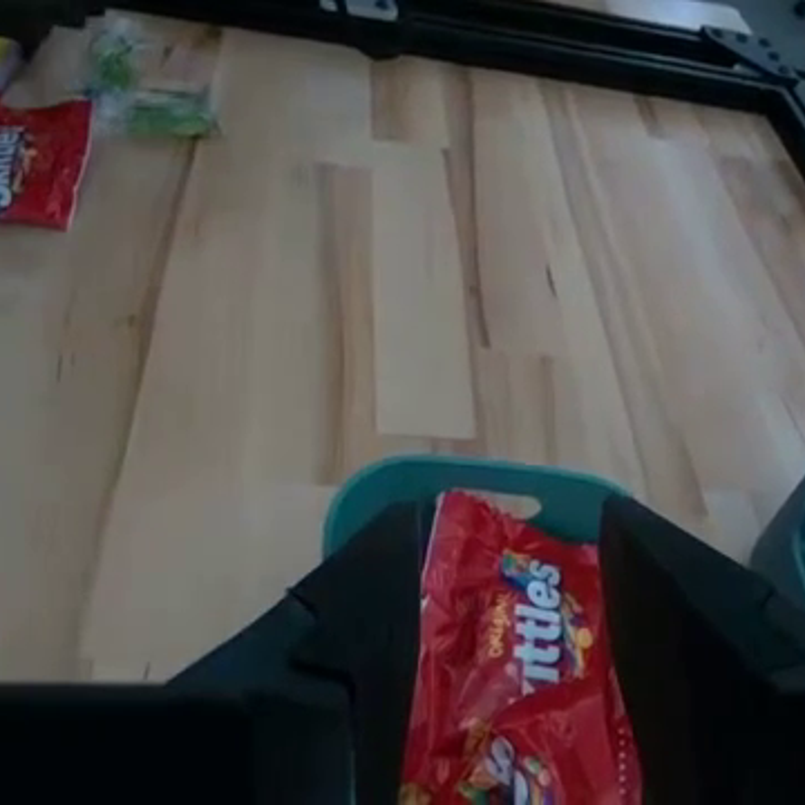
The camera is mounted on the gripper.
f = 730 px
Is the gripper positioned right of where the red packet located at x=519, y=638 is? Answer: no
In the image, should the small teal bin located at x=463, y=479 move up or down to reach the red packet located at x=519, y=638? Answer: down
